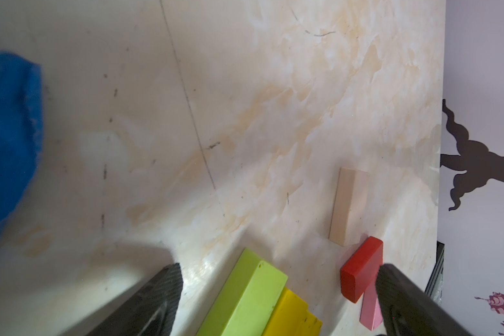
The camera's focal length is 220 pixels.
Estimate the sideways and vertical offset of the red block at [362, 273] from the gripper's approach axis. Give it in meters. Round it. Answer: right: 0.08 m / down: 0.09 m
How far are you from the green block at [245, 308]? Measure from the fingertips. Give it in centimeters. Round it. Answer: about 3 cm
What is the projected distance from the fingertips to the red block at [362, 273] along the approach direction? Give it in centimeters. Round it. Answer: about 7 cm
